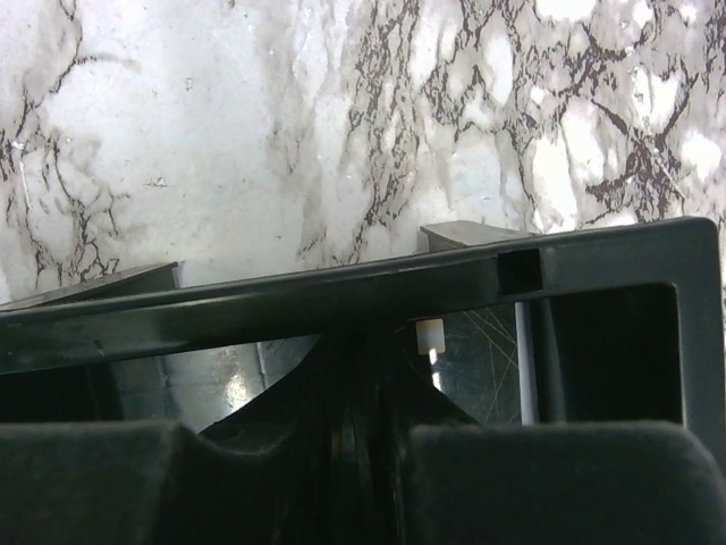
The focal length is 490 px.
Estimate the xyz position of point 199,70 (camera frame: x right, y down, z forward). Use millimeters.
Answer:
(-49, -61, 150)

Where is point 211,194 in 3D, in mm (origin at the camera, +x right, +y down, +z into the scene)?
(-47, -24, 155)

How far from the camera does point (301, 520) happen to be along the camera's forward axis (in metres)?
0.067

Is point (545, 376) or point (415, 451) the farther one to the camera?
point (545, 376)

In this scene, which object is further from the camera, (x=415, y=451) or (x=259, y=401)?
(x=259, y=401)

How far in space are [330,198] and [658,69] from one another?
11.1 centimetres

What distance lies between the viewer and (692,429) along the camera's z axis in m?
0.087

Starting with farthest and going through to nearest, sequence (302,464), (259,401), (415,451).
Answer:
(259,401)
(302,464)
(415,451)

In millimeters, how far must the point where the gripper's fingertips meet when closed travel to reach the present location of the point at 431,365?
29

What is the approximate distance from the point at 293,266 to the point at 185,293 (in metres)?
0.079

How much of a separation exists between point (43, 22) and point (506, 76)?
0.458ft

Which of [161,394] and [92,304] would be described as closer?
[92,304]

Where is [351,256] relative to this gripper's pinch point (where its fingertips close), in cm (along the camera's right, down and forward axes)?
(-0.3, -2.5, 0.8)

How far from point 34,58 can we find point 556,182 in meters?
0.164

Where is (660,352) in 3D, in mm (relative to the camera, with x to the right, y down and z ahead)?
(56, 15, 89)

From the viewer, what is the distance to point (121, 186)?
0.507ft

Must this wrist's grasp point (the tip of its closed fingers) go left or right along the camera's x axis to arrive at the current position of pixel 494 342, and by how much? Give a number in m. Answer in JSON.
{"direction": "right", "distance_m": 0.044}

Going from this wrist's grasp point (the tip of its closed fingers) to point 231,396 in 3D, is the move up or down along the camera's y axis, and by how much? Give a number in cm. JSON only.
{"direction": "down", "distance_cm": 2.2}

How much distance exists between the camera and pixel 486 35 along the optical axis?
14.9 centimetres

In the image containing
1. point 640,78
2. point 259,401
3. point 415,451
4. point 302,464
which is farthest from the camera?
point 640,78

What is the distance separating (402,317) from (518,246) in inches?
0.87

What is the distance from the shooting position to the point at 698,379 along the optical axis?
0.279ft

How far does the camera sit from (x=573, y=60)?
0.150m

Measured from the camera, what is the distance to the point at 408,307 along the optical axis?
0.262 feet

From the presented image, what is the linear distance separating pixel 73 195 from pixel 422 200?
0.109 m

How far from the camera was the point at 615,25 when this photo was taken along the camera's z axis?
0.487 ft

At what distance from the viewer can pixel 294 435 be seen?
0.070m
